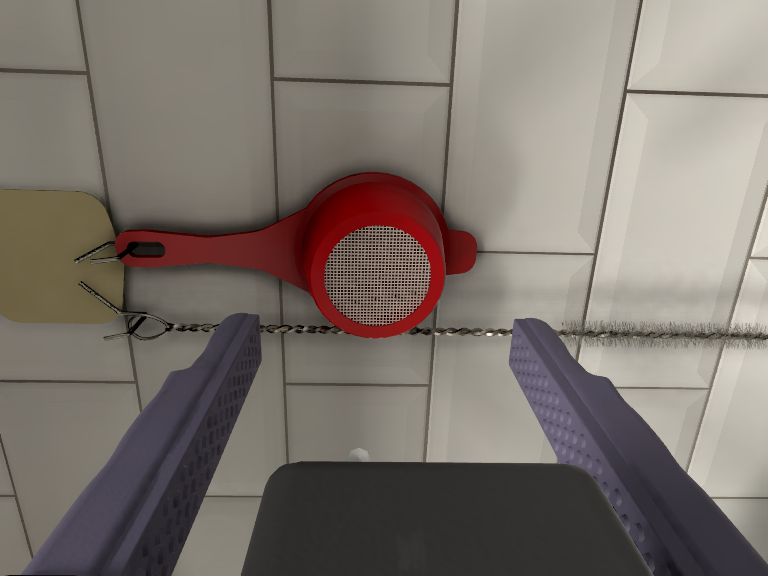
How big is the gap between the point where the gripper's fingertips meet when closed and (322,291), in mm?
41

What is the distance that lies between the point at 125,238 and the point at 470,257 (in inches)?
5.87

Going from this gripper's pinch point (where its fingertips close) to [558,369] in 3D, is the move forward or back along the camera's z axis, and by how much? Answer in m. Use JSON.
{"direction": "back", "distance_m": 0.034}

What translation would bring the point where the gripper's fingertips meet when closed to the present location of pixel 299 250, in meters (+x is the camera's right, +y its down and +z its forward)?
(-0.038, -0.033, 0.057)

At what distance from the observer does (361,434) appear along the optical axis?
0.269m

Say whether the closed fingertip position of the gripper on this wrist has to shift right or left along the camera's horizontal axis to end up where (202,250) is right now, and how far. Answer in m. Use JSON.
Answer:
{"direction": "left", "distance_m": 0.079}

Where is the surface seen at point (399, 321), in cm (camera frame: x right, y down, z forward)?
(0.6, 1.3, 20.4)

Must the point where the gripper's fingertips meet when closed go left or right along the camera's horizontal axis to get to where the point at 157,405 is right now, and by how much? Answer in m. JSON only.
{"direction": "left", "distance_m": 0.050}

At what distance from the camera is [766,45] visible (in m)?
0.209

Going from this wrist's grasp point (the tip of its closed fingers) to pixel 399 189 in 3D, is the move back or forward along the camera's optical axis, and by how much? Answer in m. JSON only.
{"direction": "forward", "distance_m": 0.046}

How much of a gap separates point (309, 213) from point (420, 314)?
0.211 feet

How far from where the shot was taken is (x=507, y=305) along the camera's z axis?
0.246m

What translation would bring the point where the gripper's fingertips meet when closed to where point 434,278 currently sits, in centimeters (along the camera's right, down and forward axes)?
(1.9, -2.0, 3.1)

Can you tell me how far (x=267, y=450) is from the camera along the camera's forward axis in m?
0.270

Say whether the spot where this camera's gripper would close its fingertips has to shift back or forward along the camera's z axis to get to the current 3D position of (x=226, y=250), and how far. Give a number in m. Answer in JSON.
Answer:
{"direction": "forward", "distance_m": 0.055}

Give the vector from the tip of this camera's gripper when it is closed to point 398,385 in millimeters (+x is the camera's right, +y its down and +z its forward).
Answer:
(6, 33, 93)

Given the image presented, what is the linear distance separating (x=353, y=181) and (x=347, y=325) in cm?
6.1

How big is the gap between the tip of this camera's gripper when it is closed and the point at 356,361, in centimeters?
8.9

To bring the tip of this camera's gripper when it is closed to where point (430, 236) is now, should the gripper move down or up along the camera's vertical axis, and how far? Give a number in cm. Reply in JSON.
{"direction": "up", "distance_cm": 3.6}

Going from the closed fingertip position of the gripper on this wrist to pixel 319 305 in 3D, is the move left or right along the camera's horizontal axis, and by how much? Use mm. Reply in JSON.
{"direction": "left", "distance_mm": 26}
